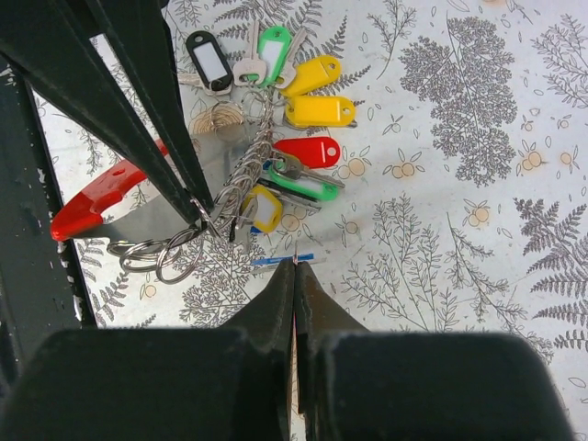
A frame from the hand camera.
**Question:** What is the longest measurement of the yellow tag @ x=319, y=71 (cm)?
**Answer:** 3.8

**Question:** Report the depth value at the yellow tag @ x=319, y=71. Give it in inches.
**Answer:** 9.9

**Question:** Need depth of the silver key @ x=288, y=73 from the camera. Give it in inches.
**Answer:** 10.0

